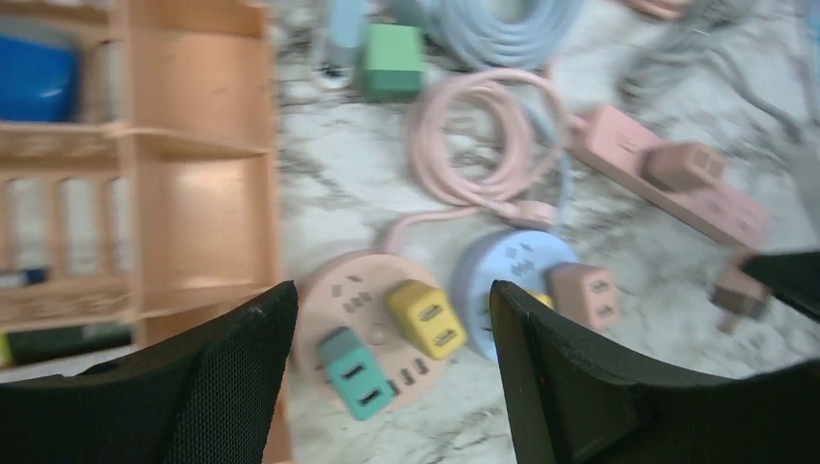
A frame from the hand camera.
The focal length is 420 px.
If a vertical line swept across the image from left to right, which would it hit last: the teal plug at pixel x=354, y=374 or the round blue socket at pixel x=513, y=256?
The round blue socket.
In a copy of this image mirrored top-to-bottom, is the teal plug to the left or right of the round blue socket?
Left.
Which is safer from a crop that removes the top part of the photo, the pink power strip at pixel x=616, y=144 or the teal plug?
The teal plug.
Moving the pink power strip and the teal plug only sideways so that one eclipses the other as seen from the camera, which gets eclipsed, the teal plug or the pink power strip?
The pink power strip.
